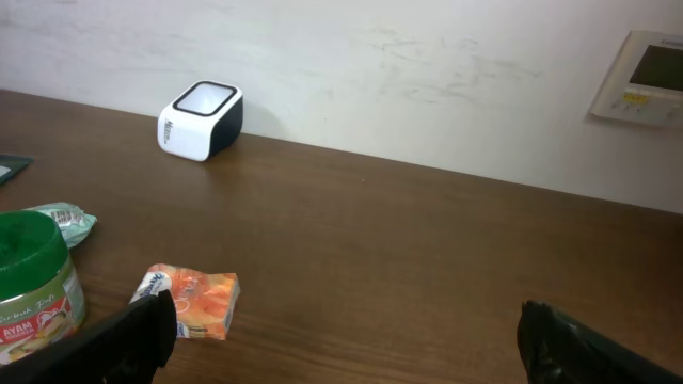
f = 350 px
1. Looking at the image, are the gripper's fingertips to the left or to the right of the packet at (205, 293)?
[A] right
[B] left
[A] right
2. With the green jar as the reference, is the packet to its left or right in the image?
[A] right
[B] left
[A] right
